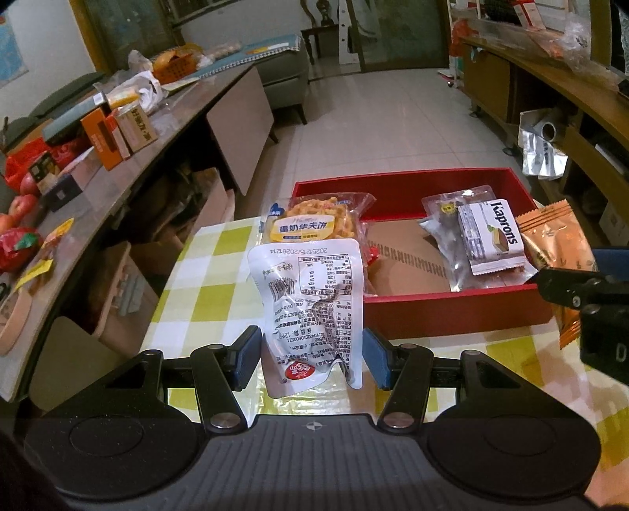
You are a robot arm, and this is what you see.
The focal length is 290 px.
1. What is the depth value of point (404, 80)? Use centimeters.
159.9
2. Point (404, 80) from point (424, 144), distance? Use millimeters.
981
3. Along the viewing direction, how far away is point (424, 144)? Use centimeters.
99.9
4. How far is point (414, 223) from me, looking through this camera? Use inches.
14.3
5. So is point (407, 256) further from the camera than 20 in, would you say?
no
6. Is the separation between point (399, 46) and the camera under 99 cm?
no
